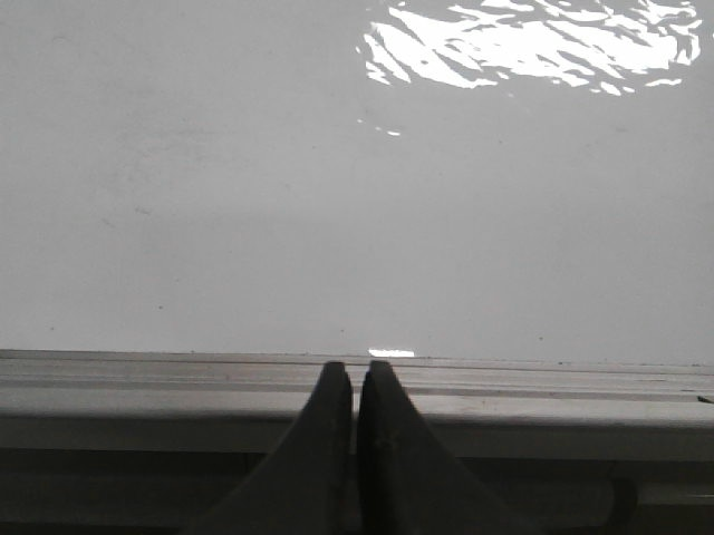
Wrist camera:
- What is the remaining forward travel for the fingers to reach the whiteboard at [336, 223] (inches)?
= 2.8
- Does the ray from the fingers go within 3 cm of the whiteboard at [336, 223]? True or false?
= true
